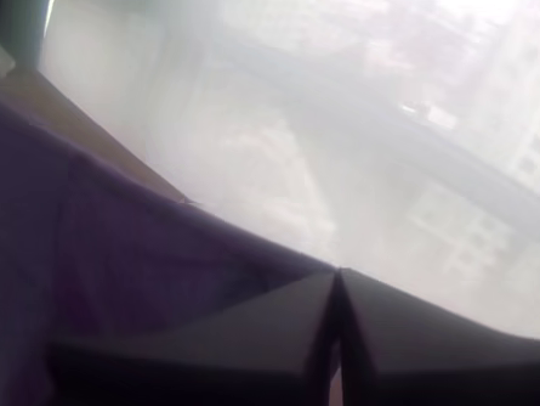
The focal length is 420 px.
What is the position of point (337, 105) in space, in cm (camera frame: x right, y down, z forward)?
(11.9, -17.4, 72.2)

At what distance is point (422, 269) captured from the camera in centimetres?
72.3

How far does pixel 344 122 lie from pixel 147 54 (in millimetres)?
531

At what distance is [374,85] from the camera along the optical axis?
2.203ft

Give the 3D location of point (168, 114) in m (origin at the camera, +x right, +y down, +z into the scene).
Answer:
(-0.248, -0.205, 0.965)

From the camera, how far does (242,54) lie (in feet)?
2.63

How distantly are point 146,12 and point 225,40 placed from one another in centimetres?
25.9

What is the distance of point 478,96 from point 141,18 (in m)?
0.78

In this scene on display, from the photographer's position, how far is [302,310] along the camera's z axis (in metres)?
0.07

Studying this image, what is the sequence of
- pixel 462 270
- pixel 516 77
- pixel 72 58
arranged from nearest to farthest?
1. pixel 516 77
2. pixel 462 270
3. pixel 72 58

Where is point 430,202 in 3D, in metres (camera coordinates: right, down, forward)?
(0.274, 0.001, 0.680)

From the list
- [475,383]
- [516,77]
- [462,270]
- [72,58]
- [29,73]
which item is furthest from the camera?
[72,58]

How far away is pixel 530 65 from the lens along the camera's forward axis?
0.51m

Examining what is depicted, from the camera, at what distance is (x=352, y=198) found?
0.76 metres

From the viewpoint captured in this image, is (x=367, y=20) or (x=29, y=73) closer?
(x=367, y=20)

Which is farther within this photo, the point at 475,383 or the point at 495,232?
the point at 495,232

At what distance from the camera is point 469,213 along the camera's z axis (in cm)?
64.4

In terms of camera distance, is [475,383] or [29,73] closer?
[475,383]

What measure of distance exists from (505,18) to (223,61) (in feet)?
1.81

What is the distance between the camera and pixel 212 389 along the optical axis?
0.131 feet

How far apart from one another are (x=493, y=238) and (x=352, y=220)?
10.38 inches

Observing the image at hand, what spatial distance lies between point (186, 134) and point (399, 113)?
0.50 m

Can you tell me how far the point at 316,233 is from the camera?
830 millimetres
